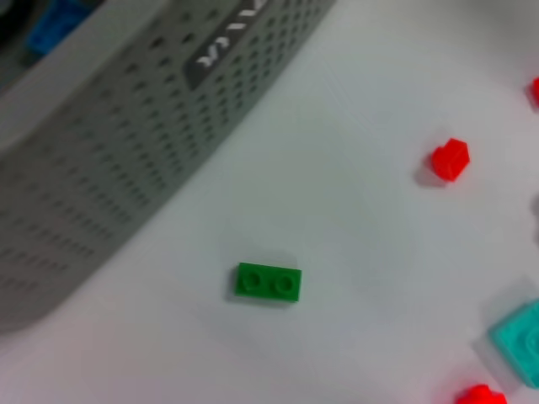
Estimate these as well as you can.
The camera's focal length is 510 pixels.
Viewed from the camera, which direction does the blue block near (x=515, y=336) move if it trades places with the green block near (x=258, y=281): left or right?
=> left
Shifting the green block near (x=258, y=281) which way, left or right in the camera view, would widen the horizontal gap between it and the blue block near (x=515, y=336)?
=> left
Which of the green block near (x=258, y=281) or the bright red block near (x=450, y=159) sits with a smaller gap to the image's lower border?
=> the green block
